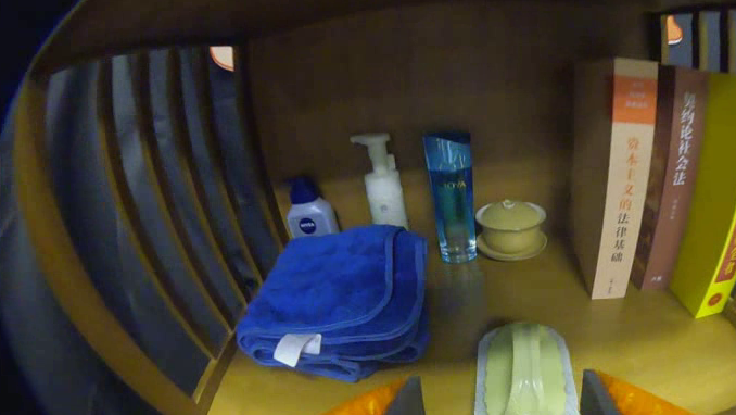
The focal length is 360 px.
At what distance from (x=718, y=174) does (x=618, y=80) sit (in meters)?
0.131

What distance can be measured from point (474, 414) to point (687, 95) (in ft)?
1.145

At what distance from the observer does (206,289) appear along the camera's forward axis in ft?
1.102

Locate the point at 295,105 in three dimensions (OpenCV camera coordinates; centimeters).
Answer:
(-10.2, -14.7, 43.9)

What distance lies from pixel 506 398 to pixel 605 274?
18.8 cm

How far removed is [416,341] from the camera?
282 millimetres

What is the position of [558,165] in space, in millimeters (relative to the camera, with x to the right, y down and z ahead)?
(238, -67, 406)

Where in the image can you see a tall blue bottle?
[451,195]

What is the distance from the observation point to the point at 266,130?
46.0 centimetres

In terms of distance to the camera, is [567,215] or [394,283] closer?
[394,283]

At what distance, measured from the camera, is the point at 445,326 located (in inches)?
12.77

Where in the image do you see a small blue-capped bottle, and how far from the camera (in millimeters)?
[309,212], 453 millimeters

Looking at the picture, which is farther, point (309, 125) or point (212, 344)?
point (309, 125)

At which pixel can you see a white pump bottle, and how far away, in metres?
(383, 185), 0.423 metres

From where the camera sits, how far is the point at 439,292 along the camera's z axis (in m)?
0.381

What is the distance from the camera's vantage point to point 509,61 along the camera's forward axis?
0.366 metres

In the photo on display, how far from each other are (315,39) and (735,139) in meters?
0.459

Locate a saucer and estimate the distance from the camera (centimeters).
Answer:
[512,253], 39.8 centimeters

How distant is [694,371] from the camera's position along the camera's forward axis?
16.9 centimetres

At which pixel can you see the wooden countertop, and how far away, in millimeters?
[661,359], 198 millimeters

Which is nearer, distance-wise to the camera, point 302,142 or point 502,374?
point 502,374

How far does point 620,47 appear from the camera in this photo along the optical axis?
32.3 centimetres

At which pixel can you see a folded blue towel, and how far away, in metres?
[342,293], 0.306 metres
